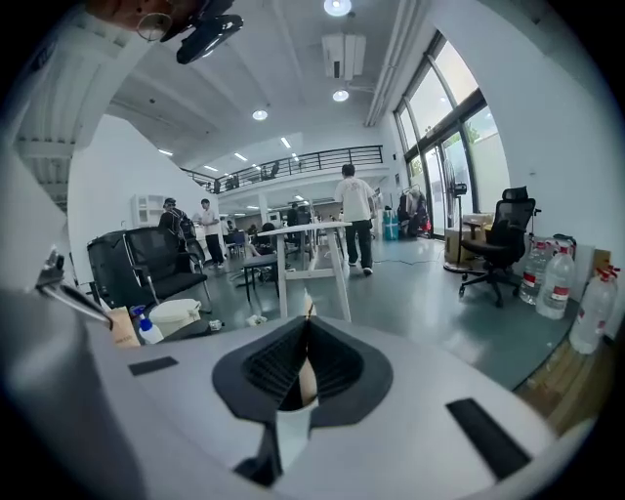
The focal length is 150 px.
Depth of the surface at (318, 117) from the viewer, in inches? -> Maybe 182.7in.
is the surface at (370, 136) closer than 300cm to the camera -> no
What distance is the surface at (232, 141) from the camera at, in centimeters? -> The camera is 496.5cm from the surface at (232, 141).
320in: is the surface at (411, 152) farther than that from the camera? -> no
